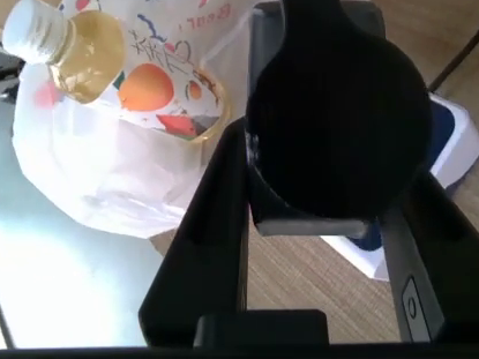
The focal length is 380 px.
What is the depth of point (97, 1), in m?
0.275
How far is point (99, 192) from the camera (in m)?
0.298
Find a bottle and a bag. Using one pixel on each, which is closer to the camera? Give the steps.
Bottle: pixel (172, 98), depth ≈ 29.6 cm
Bag: pixel (115, 170), depth ≈ 32.6 cm
Compare the depths: 29.6 < 32.6
Closer to the camera: bottle
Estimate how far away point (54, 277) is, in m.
1.611
